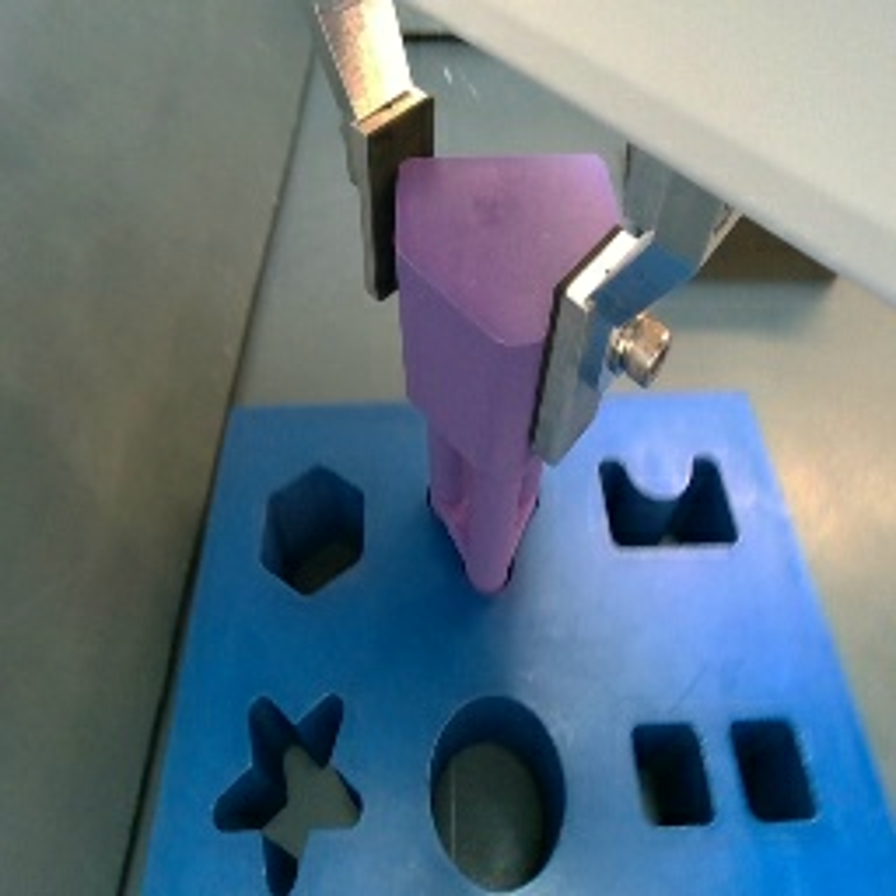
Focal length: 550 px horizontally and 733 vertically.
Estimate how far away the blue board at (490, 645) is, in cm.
19.5
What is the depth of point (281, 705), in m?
0.185
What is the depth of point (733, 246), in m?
0.329
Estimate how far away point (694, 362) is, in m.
0.316
